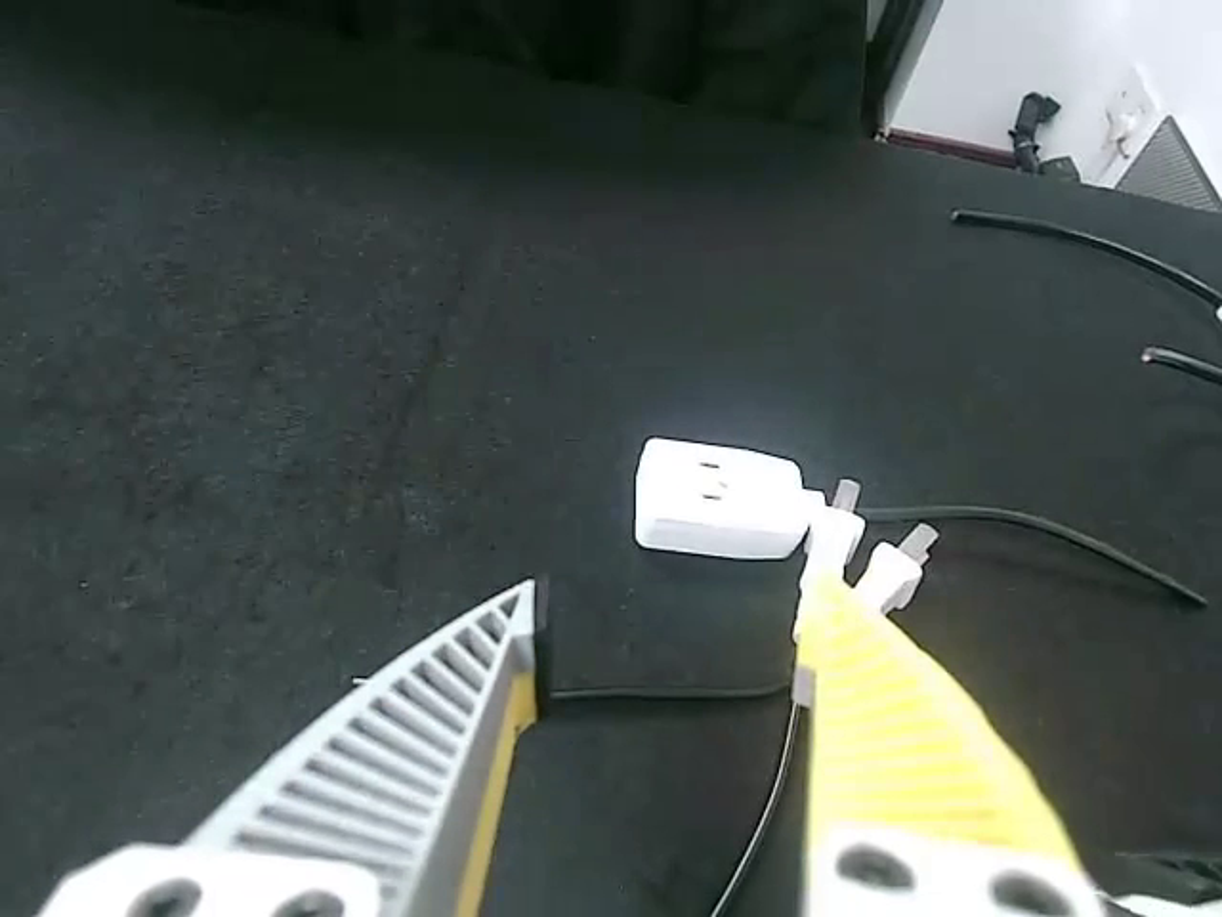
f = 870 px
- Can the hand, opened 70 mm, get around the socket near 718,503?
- yep
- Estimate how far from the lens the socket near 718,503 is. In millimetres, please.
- That's 251 mm.
